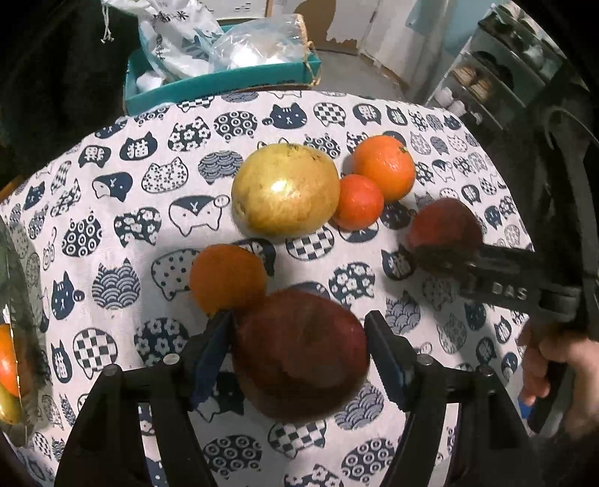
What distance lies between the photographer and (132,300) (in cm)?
12.1

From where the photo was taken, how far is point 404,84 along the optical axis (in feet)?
3.62

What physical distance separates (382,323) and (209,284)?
0.298ft

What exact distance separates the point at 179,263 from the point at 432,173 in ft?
0.98

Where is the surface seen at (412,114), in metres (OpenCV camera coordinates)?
(0.170, -0.205, 0.265)

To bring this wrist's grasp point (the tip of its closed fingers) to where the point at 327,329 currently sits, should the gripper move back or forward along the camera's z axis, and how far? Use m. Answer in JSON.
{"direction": "back", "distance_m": 0.033}

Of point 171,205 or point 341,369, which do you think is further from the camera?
point 171,205

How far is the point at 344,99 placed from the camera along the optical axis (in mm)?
229

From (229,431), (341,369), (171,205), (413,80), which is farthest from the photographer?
(413,80)

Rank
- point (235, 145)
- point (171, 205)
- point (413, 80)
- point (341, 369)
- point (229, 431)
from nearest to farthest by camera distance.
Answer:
point (341, 369)
point (229, 431)
point (171, 205)
point (235, 145)
point (413, 80)

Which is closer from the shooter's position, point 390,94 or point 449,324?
point 449,324

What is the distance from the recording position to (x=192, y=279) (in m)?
0.12

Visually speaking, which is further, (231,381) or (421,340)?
(421,340)

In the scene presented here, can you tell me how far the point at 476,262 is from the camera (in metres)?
0.10

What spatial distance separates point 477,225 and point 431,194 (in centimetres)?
9.9

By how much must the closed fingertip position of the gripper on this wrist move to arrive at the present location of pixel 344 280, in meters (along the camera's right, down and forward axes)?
(0.036, -0.013, 0.046)

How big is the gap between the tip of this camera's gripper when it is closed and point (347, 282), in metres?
0.06

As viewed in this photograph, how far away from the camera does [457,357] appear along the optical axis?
6.22 inches

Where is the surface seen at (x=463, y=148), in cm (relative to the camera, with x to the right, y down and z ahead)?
(27.5, -17.3, 27.8)

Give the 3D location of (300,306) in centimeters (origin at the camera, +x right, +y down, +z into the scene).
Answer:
(0.1, 2.5, 10.4)

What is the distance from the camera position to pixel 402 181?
0.17m

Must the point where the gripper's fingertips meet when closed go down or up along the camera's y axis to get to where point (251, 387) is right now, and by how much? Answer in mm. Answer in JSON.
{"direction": "down", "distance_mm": 26}

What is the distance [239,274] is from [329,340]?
60 mm

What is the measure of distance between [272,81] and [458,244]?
376 millimetres

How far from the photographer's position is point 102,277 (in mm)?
116

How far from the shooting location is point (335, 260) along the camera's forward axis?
181 mm

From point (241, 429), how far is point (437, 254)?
181mm
